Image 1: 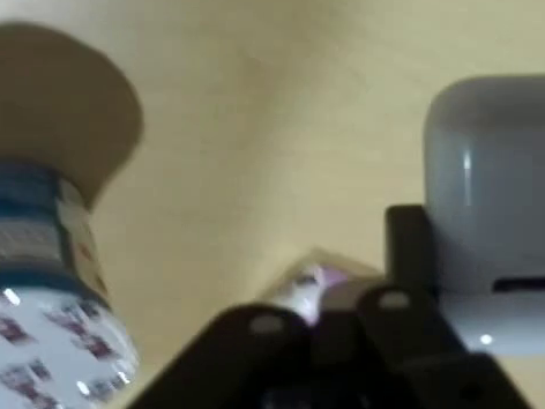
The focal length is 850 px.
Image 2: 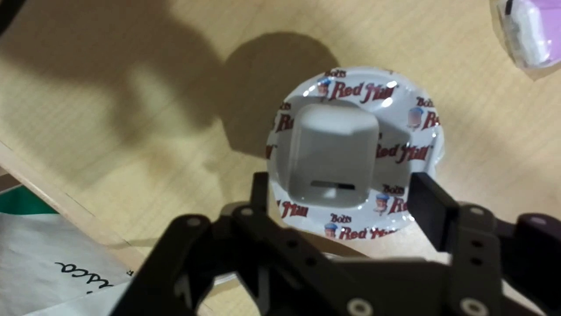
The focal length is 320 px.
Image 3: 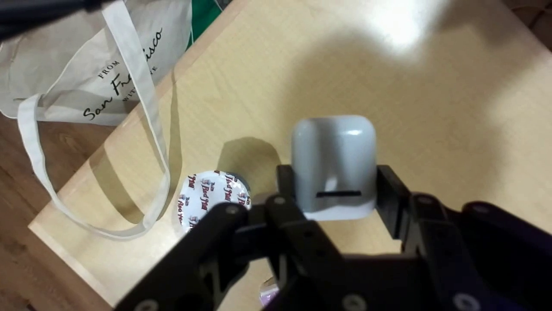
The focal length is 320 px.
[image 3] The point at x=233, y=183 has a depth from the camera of 16.2 in.
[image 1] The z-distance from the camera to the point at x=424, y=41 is 14.6 in.
